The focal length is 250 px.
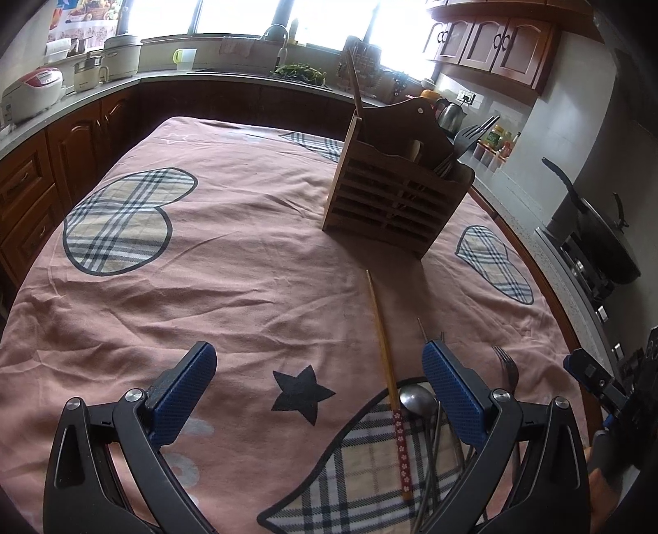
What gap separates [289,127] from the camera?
1193mm

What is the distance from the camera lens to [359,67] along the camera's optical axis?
1216 millimetres

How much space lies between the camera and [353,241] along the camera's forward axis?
0.983 ft

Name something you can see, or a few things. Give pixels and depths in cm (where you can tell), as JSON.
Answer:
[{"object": "slatted wooden utensil holder", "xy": [391, 197], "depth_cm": 26.3}, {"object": "kettle", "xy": [450, 115], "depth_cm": 114.5}, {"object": "wooden chopstick", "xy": [386, 357], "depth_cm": 19.8}, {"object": "metal spoon", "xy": [418, 401], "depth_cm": 17.7}, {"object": "sink", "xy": [234, 73]}, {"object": "stove", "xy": [581, 268]}]

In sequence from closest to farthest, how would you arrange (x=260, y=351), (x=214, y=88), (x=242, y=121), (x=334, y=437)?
1. (x=334, y=437)
2. (x=260, y=351)
3. (x=214, y=88)
4. (x=242, y=121)

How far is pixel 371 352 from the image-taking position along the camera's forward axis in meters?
0.202

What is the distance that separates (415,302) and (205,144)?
42.8 centimetres

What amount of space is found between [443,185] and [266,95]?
1189 mm

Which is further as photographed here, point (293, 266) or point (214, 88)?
point (214, 88)

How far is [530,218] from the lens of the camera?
1.879ft

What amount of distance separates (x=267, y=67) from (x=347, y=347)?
181.9cm

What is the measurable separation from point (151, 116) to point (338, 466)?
5.295ft

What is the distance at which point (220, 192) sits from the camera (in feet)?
0.972

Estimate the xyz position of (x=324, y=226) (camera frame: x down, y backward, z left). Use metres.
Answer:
(-0.051, -0.301, -0.009)

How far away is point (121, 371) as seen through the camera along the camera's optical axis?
12.8 centimetres

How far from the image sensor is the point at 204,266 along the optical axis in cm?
21.1

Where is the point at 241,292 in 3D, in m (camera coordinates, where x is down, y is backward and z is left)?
(0.019, -0.205, 0.063)

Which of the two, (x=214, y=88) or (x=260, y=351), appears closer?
(x=260, y=351)
